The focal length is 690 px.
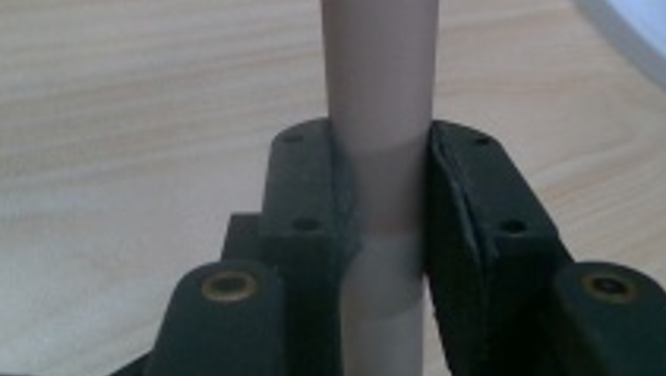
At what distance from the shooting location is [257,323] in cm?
6.6

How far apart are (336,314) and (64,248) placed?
0.113 meters

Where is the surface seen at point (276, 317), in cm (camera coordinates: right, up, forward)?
(-0.5, -1.2, 6.7)

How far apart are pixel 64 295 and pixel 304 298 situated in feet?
0.359

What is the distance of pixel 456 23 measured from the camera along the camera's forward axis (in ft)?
0.817

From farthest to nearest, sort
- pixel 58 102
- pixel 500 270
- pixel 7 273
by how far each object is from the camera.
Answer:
1. pixel 58 102
2. pixel 7 273
3. pixel 500 270

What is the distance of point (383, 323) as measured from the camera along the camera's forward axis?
0.325 feet

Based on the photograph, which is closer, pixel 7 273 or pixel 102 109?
pixel 7 273

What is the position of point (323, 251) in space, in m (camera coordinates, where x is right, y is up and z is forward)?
(-0.001, -0.007, 0.074)

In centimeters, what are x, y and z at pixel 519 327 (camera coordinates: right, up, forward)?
(2.1, -1.5, 7.9)

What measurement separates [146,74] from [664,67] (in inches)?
7.96

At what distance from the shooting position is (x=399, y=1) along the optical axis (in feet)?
0.254

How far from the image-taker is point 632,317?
0.222 ft

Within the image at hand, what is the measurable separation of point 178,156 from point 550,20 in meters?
0.162

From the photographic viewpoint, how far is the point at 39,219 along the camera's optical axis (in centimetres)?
17.0

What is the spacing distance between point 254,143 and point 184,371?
14.3 cm

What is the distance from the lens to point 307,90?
214 mm

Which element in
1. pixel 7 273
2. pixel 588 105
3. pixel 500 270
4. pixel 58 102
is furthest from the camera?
pixel 588 105

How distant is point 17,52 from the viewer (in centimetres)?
18.4

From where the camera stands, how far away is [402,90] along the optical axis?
3.36 inches

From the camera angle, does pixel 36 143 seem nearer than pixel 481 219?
No

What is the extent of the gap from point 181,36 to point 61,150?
5.1cm
